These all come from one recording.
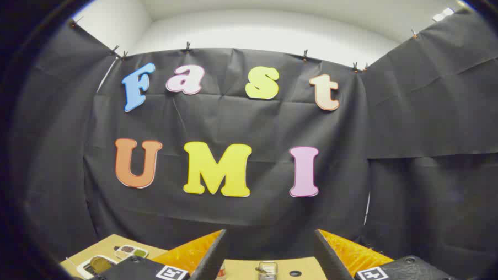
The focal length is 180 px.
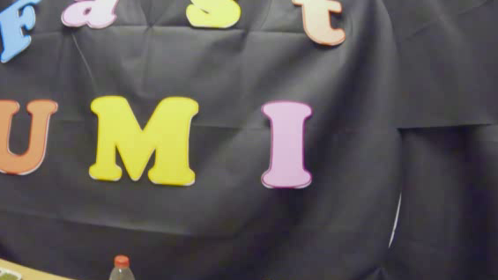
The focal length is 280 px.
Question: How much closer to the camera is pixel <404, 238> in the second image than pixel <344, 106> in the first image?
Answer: 14.5 cm

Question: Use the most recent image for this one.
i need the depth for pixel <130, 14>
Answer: 87.0 cm

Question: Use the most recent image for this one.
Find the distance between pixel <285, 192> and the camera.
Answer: 89.0 cm

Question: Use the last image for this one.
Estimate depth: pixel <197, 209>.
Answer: 85.5 cm

